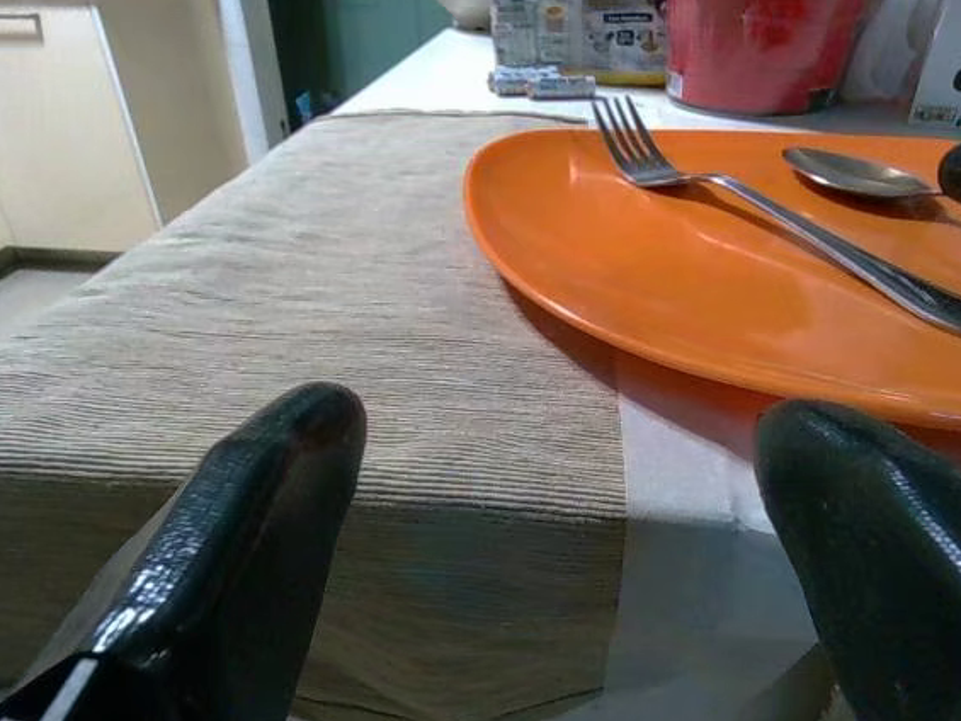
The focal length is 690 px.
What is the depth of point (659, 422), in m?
0.159
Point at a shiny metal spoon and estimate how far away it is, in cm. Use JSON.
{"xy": [837, 172], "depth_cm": 27.7}
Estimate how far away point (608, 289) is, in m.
0.206
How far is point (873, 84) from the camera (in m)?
0.398
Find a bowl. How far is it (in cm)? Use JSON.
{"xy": [762, 28], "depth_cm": 37.6}
